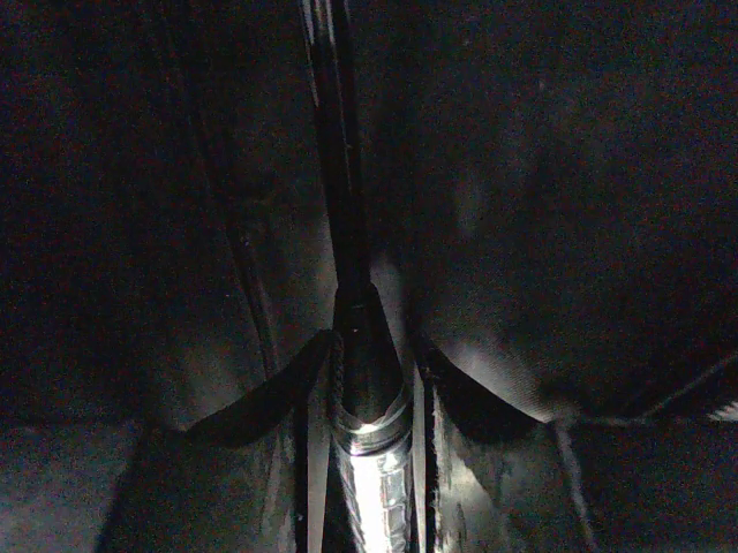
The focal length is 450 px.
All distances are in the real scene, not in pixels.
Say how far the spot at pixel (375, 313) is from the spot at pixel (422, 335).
Just about 0.030 metres.

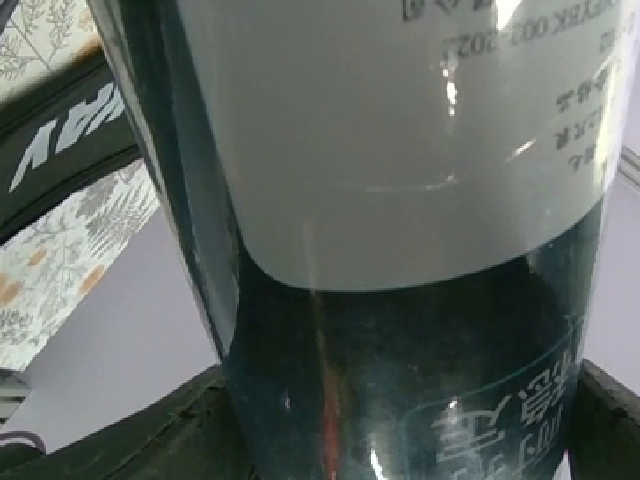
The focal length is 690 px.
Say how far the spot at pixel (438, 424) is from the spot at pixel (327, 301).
Just about 0.026 metres.

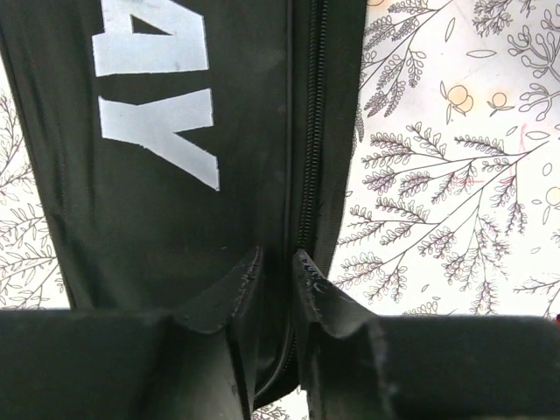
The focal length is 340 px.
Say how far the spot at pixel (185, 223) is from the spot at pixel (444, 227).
Just about 0.123 metres.

